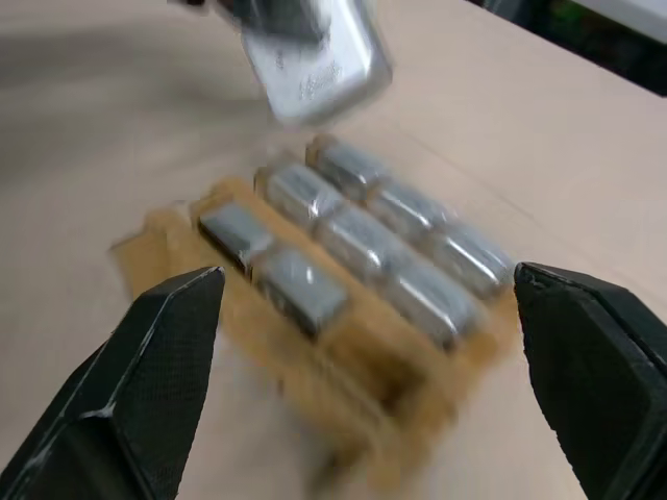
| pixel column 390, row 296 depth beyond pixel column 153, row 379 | 14.9 centimetres. |
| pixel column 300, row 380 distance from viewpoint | 18.9 centimetres. |
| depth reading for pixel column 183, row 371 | 7.6 centimetres. |
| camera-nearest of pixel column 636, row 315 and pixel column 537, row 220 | Pixel column 636, row 315. |
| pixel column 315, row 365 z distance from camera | 18.8 centimetres. |
